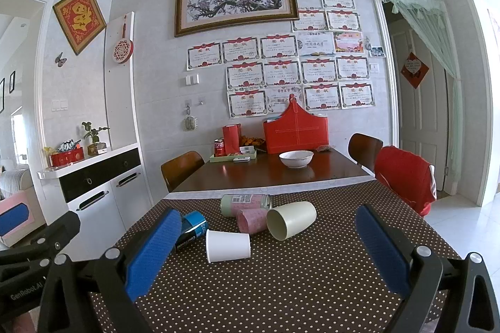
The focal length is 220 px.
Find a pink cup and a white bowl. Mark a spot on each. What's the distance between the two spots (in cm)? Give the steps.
Pink cup: at (251, 221), depth ≈ 48.2 cm
White bowl: at (295, 159), depth ≈ 99.9 cm
Offset in the image plane ≈ 19.9 cm
Depth offset = 99.9 − 48.2 = 51.7 cm
Total distance = √(offset in the image plane² + depth offset²) = √(19.9² + 51.7²) = 55.4 cm
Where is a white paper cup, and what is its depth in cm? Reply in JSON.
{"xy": [221, 245], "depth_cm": 38.4}
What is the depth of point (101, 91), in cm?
145.8
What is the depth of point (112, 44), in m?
1.418
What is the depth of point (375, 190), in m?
0.661
